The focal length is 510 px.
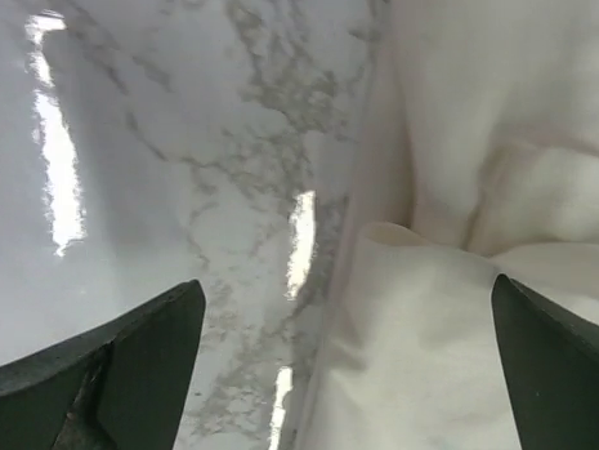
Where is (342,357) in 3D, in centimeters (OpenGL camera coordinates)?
(1.6, -4.8, -18.3)

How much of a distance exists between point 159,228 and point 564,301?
0.429 ft

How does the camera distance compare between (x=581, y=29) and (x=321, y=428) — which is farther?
(x=321, y=428)

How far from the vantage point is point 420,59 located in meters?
0.147

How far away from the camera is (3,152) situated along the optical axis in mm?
147

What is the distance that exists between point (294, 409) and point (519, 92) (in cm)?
15.4

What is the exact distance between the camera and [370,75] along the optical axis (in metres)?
0.158

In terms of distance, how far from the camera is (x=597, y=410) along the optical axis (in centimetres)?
8.1

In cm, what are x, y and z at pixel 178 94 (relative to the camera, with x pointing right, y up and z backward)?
(-3.4, 3.7, -14.9)

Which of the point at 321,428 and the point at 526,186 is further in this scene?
the point at 321,428

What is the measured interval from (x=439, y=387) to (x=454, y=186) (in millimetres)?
81

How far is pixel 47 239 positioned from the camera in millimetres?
160

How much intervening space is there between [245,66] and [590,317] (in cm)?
13.3

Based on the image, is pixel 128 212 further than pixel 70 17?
Yes

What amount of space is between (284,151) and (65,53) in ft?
0.215

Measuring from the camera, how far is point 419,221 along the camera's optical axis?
0.163 m

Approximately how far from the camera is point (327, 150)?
0.546ft

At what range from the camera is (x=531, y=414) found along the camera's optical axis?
112mm

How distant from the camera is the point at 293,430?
0.221 meters

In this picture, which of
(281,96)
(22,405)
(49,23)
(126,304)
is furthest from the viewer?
(126,304)

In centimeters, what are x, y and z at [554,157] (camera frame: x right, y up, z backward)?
(7.6, 2.0, -14.3)

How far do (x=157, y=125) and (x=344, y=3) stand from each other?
6.5 cm

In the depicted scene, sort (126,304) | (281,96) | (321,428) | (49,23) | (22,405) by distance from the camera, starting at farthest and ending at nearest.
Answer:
1. (321,428)
2. (126,304)
3. (281,96)
4. (49,23)
5. (22,405)
